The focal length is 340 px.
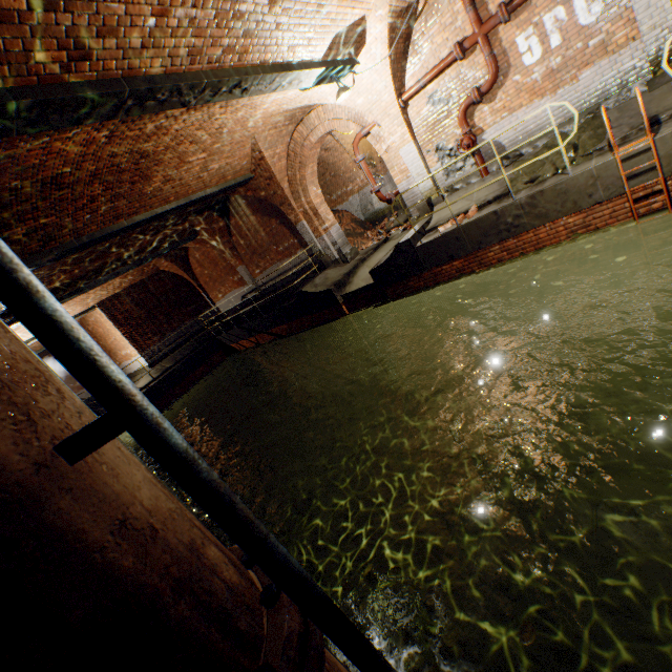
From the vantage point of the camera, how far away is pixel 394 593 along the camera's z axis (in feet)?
23.2

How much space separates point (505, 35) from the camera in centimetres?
723

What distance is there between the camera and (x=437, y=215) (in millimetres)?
9492

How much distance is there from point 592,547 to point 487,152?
887 cm

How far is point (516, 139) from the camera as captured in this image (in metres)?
8.16

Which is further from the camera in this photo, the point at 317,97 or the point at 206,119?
the point at 317,97

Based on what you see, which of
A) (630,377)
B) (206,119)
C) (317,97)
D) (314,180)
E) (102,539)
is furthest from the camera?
(314,180)

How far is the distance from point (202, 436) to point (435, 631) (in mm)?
13031

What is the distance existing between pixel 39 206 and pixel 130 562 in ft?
25.4

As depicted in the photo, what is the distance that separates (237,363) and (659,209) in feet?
55.0

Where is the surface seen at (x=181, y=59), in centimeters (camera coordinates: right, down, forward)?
(-208, -372, 452)

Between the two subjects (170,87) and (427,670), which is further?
(170,87)

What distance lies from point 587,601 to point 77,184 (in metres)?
11.5

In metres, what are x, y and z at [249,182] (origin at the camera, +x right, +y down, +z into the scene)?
(-3.06, -5.43, 11.87)

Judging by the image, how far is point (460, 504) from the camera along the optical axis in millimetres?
7809

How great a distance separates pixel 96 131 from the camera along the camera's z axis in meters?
5.04

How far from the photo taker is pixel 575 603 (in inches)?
214

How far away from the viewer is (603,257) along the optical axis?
671 cm

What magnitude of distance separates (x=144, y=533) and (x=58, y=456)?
358 mm

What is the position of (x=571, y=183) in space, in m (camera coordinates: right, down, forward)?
(4.38, -2.84, 6.25)

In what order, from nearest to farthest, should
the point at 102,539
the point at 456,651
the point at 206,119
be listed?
the point at 102,539
the point at 456,651
the point at 206,119

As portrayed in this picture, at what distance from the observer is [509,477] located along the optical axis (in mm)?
7699

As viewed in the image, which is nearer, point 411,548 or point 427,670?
point 427,670
